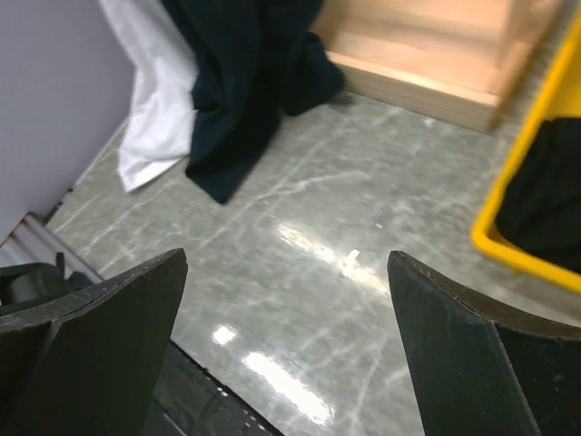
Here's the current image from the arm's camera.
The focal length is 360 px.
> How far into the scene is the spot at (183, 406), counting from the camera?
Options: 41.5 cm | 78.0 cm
41.5 cm
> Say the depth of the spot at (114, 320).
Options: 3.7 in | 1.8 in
3.7 in
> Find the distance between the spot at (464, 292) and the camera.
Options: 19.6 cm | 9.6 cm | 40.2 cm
9.6 cm
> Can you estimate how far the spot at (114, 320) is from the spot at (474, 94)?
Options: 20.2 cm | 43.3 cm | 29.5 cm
43.3 cm
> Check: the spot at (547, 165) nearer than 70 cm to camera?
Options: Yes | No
Yes
